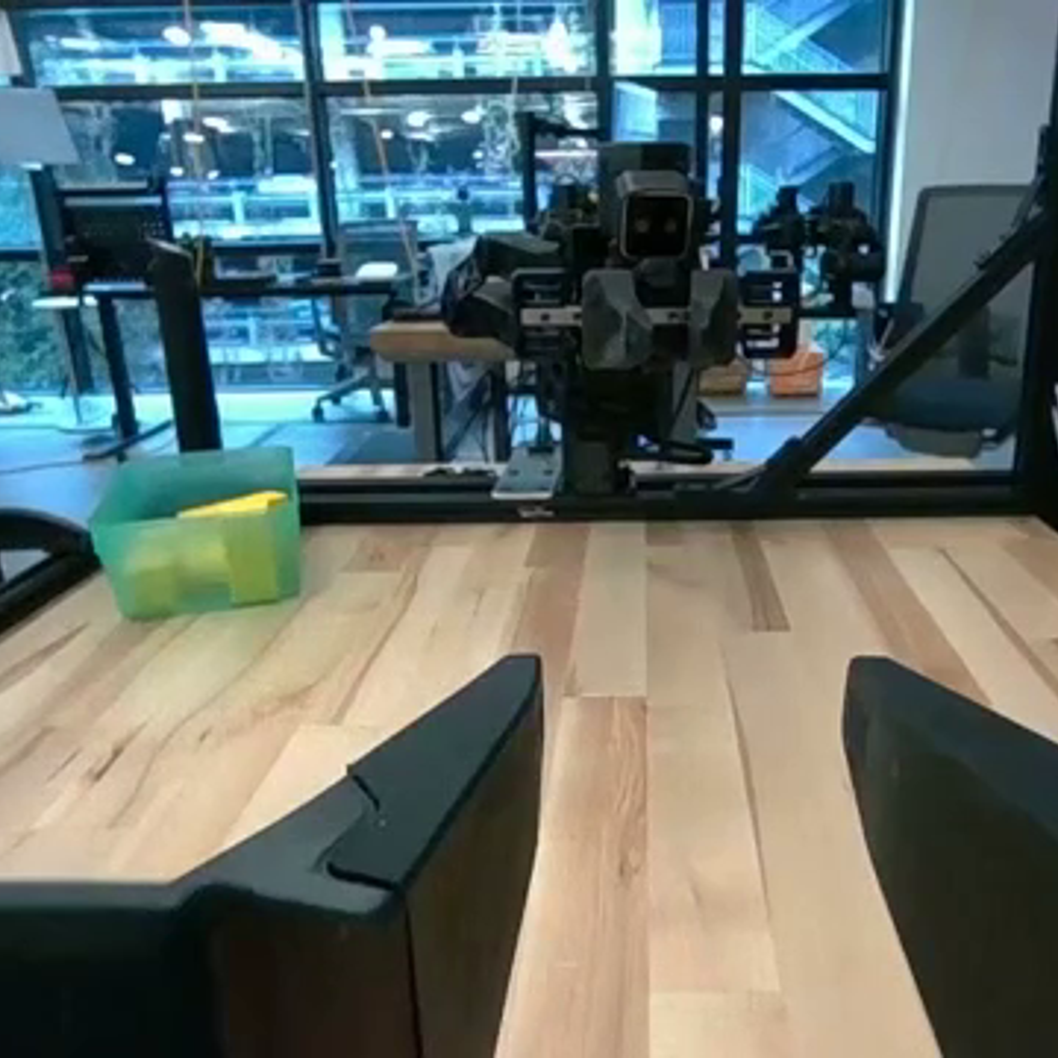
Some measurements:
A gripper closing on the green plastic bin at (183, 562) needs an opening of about 11.5 centimetres.
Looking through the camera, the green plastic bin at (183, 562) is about 56.1 centimetres away.
